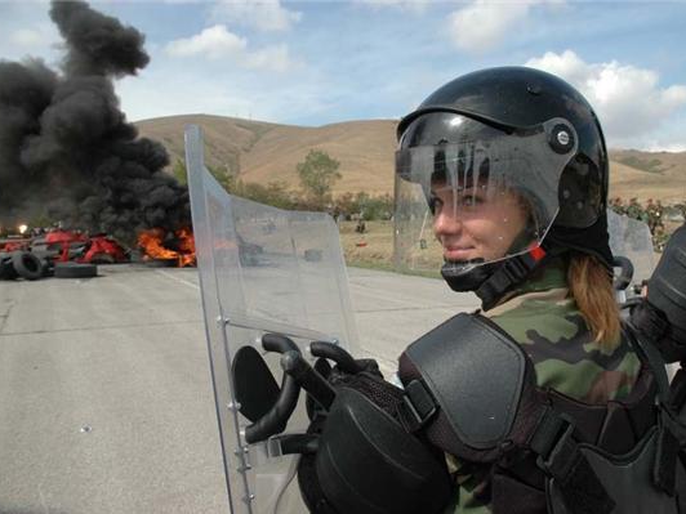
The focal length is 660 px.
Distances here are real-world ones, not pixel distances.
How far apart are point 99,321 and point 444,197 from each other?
968cm

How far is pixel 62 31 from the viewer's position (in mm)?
33787

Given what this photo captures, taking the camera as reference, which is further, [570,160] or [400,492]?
[570,160]

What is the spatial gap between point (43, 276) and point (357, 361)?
18.5 m

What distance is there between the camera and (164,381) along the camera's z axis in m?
6.36

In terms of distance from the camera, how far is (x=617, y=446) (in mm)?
1284

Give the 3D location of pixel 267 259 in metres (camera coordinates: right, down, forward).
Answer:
(-0.21, 0.01, 1.81)

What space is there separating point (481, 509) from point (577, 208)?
77cm

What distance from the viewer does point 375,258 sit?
81.3 ft

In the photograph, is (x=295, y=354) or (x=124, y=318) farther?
(x=124, y=318)

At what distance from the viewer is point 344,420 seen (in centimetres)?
125

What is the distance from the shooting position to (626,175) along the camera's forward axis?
7358 centimetres

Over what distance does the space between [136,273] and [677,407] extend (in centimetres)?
1927

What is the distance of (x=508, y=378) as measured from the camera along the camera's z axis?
1.21 metres

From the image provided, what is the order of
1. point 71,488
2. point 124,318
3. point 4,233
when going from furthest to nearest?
1. point 4,233
2. point 124,318
3. point 71,488

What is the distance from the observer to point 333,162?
57.0m

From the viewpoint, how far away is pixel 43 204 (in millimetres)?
31725

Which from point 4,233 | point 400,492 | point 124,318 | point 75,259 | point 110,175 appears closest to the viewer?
point 400,492

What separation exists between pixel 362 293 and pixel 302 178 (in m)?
45.0

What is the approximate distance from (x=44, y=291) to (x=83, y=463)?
11.8m

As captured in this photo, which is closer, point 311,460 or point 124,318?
point 311,460

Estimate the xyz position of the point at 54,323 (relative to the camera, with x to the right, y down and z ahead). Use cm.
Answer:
(-438, 102, 1014)

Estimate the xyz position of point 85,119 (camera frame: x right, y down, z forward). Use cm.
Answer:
(-1101, -591, 2856)
